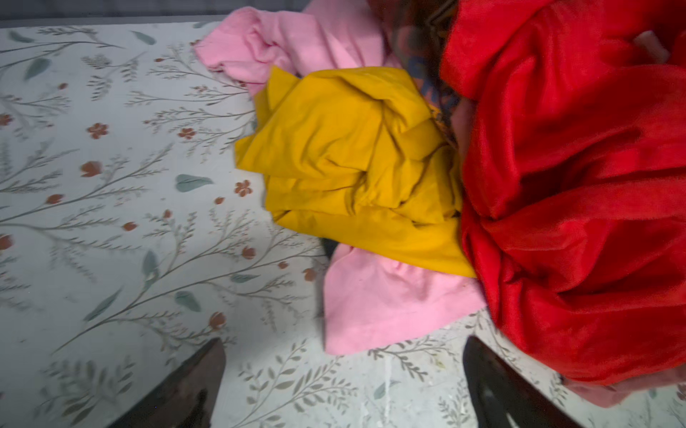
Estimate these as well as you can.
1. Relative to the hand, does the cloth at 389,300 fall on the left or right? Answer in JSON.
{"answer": "right"}
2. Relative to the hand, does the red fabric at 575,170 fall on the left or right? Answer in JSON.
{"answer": "right"}
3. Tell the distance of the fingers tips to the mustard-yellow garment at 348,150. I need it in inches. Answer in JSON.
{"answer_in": 6.0}
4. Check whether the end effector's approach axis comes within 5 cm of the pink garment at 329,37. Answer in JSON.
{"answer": false}
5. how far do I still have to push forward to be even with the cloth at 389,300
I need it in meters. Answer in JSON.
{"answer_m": 0.091}
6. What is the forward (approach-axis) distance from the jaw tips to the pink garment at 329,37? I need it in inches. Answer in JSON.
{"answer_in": 7.8}
